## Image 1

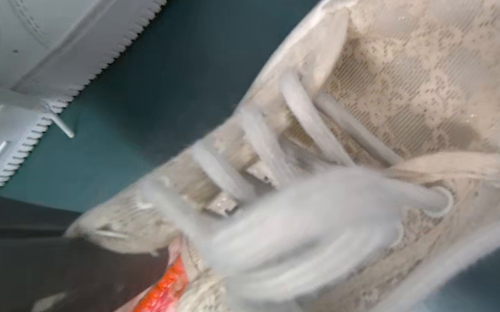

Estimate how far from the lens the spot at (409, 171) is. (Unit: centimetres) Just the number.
9.6
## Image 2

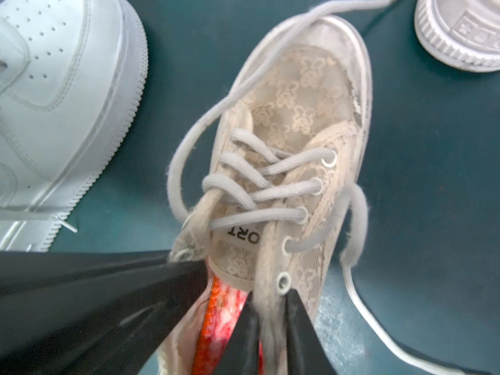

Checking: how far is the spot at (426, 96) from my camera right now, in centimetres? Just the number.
14.5
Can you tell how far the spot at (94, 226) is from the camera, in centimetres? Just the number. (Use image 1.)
10.6
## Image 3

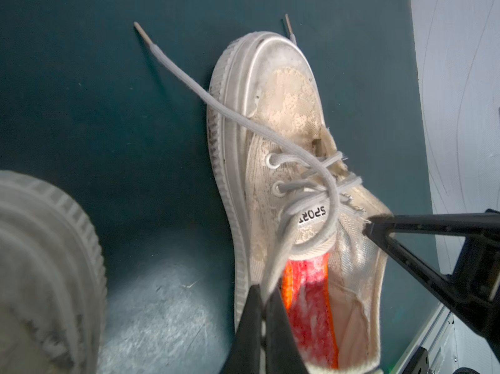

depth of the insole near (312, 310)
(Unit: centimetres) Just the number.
15.1
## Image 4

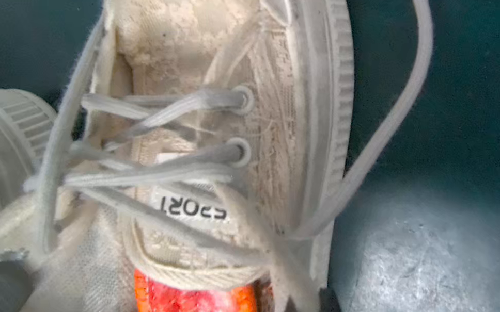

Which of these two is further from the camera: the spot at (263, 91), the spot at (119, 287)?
spot at (119, 287)
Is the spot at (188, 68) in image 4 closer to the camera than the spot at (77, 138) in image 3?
No
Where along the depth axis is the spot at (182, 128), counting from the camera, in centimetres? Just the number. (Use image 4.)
14.3
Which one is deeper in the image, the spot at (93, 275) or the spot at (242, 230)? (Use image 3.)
spot at (242, 230)
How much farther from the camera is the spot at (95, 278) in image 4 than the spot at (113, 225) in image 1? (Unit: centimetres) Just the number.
6.1
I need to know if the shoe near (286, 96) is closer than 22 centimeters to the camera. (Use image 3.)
Yes
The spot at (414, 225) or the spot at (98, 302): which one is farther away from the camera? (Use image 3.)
spot at (414, 225)
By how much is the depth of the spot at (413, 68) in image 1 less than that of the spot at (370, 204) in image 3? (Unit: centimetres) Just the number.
5.4
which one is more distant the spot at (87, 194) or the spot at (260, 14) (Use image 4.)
spot at (87, 194)
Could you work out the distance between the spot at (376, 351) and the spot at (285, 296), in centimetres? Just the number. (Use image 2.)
12.0
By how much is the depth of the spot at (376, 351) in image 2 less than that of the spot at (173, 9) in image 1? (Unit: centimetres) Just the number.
5.0
